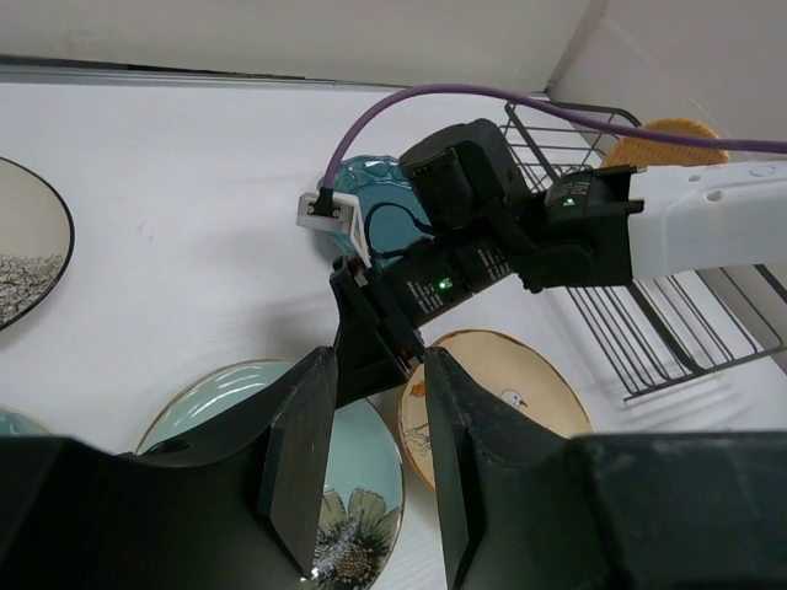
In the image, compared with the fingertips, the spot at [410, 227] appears higher.
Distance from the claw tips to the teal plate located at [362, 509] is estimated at 10.5 inches.
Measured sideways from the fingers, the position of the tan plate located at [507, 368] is 4.7 inches right.
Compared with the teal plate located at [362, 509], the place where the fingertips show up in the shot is higher.
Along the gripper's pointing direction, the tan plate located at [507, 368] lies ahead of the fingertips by 6.9 inches.
